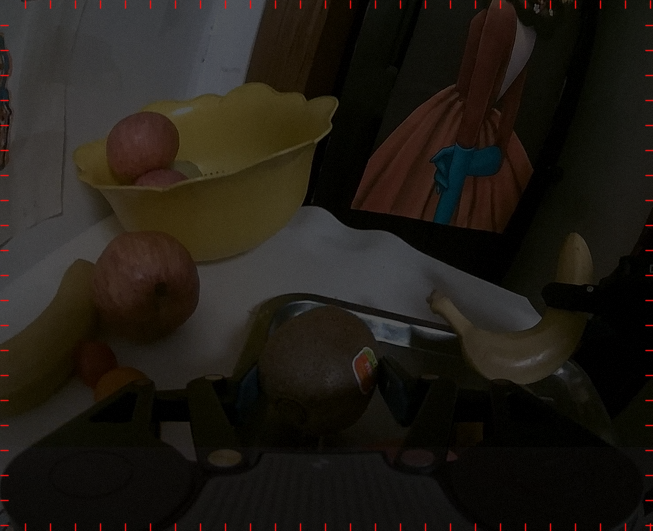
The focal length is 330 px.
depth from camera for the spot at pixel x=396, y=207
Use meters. 0.759 m
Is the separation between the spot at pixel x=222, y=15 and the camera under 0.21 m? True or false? false
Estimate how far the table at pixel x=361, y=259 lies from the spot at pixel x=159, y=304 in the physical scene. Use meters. 0.223 m
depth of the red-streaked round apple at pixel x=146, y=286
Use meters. 0.152 m
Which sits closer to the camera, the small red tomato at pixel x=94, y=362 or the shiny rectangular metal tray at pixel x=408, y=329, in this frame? the small red tomato
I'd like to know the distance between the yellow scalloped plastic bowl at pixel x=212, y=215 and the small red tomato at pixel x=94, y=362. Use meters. 0.112 m
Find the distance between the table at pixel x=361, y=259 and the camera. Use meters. 0.342 m
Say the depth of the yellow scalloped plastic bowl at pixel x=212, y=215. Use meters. 0.195 m
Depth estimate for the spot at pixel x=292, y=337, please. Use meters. 0.126 m
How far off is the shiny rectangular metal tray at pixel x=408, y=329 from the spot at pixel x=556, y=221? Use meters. 1.236 m
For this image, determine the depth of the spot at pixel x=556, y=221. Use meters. 1.086 m
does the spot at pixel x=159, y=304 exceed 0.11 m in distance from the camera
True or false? true
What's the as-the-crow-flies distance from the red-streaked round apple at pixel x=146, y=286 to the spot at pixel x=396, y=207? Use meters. 0.676 m
